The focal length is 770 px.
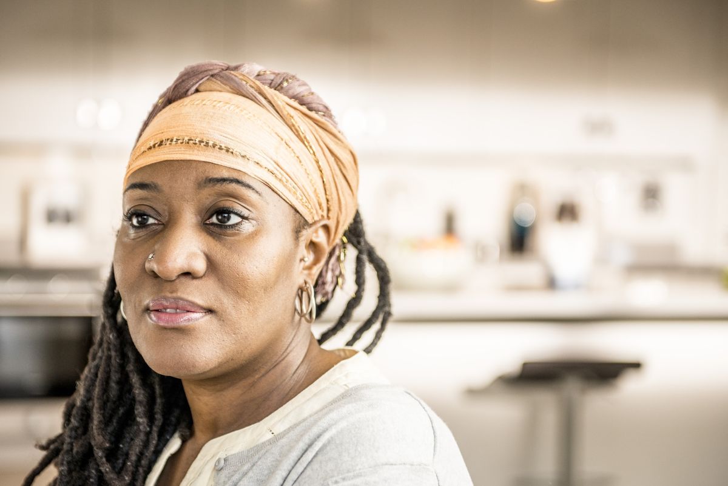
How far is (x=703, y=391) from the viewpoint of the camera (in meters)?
3.15

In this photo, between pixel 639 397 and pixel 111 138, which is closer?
pixel 639 397

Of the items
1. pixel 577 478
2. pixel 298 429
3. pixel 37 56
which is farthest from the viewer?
pixel 37 56

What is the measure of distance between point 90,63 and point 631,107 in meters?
3.05

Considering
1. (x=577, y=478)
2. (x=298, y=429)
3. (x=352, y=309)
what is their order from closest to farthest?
(x=298, y=429) < (x=352, y=309) < (x=577, y=478)

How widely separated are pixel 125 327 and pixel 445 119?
351cm

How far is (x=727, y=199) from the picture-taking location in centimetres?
465

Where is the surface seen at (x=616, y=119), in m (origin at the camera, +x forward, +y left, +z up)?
(4.53, -1.48, 0.73)

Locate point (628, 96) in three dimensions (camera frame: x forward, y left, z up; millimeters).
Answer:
(4527, -1552, 860)

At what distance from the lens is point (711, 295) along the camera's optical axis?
3.39 metres

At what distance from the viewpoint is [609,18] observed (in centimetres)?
451

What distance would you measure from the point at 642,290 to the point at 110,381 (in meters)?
2.83

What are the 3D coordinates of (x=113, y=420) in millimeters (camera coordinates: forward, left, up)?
(1064, 346, -245)

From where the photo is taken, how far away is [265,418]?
93cm

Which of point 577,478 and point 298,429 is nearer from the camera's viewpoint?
point 298,429

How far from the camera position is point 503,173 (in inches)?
184

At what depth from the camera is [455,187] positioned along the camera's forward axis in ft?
15.4

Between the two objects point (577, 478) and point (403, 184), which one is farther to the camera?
point (403, 184)

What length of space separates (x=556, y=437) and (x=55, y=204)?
290 centimetres

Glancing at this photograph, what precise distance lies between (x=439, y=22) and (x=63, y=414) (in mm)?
3662

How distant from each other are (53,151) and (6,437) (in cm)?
182

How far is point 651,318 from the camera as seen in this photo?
3.11m

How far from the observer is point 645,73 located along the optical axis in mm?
4535
